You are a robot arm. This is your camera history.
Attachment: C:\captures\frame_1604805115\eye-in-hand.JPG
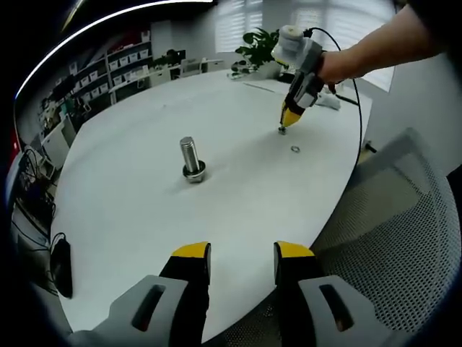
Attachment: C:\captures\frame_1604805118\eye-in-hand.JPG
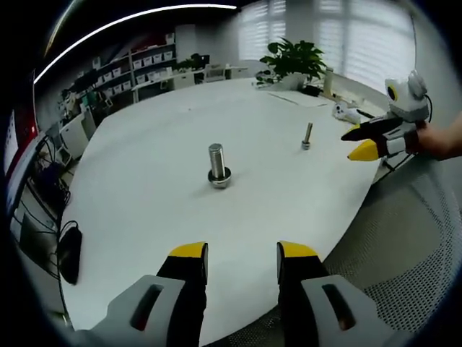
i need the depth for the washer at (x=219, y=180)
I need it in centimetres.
23.0 cm.
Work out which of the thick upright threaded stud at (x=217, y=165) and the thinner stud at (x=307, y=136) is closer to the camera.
The thick upright threaded stud.
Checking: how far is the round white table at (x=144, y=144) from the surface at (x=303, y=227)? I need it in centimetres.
41.6 cm.
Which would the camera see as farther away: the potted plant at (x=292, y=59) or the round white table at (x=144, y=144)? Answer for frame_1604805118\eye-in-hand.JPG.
The potted plant.
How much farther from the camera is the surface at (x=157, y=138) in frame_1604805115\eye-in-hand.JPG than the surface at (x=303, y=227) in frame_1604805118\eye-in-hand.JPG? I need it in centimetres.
13.6 cm.
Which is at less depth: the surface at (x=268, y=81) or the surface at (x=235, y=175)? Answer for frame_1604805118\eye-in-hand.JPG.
The surface at (x=235, y=175).
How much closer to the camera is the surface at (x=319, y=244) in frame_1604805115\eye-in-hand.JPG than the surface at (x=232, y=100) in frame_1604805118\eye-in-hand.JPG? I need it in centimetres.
42.5 cm.
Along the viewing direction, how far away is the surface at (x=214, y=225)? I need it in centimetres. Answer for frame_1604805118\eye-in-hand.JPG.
19.6 cm.
